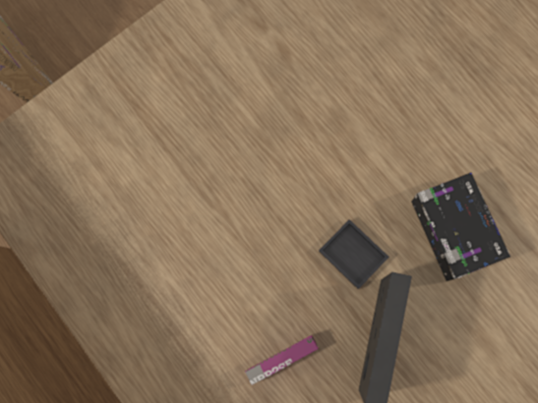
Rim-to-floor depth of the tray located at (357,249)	0.013 meters
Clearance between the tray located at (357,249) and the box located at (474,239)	0.066 meters
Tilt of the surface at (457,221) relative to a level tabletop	0°
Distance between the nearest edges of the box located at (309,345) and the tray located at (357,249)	0.095 meters
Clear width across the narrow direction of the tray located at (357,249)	0.058 meters
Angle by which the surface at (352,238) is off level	1°
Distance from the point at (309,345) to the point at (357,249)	0.160 meters
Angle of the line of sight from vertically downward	14°
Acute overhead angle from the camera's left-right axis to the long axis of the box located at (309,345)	27°
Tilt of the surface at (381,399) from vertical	90°
